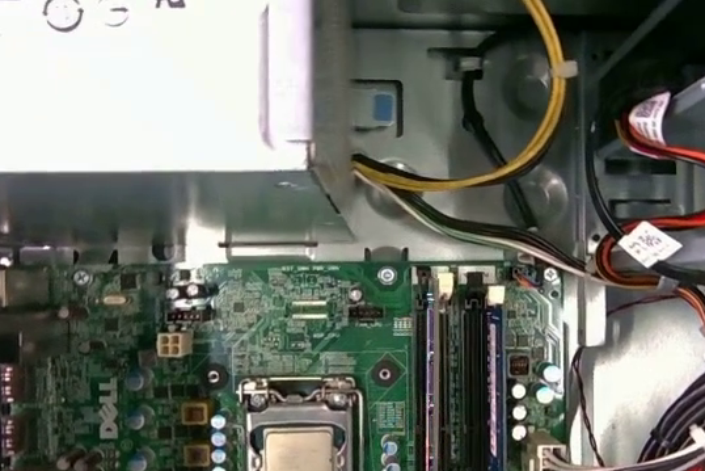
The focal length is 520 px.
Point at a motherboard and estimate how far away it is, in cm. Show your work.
Position in the image: (224, 409)
Opposite edges: (35, 435), (564, 427)
Size in the image = sqrt((564 - 35)**2 + (435 - 427)**2) = 529 px
Real size ~ 23.3 cm
Distance = focal length * real size / size in the image = 520 * 23.3 / 529 = 22.9 cm
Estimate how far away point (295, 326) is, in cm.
22.9
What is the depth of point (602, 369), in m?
0.249
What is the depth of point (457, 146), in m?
0.241
